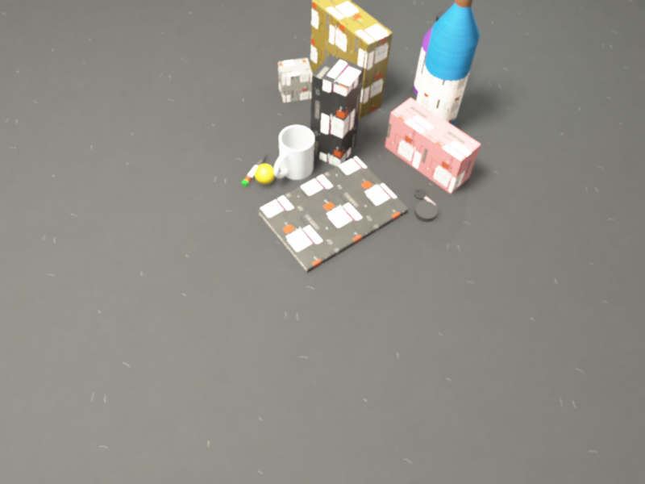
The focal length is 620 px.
Input: Which is at a greater distance from the camera, the surface at x=305, y=29 or the cap at x=426, y=211? Use a full sentence.
Output: Ranking the surface at x=305, y=29 and the cap at x=426, y=211 by depth, the farther comes out as the surface at x=305, y=29.
Input: Is the camera more than 300 cm away from the box at x=431, y=145? (Y/N)
Output: N
Input: What depth would a depth sensor at the camera report for the marker at x=252, y=172? Use a full sentence.
Output: Along the camera's viewing axis, the marker at x=252, y=172 is 123.3 cm out.
Input: Quick one: depth of the book at x=331, y=213? Use a full sentence.
Output: The book at x=331, y=213 has a depth from the camera of 118.0 cm.
Input: is the surface at x=638, y=263 closer than 90 cm to the camera
(Y/N)
Output: N
Input: Let me know the depth of the surface at x=268, y=223. Answer in a sentence.
Output: The distance between the camera and the surface at x=268, y=223 comes out to 117.0 cm.
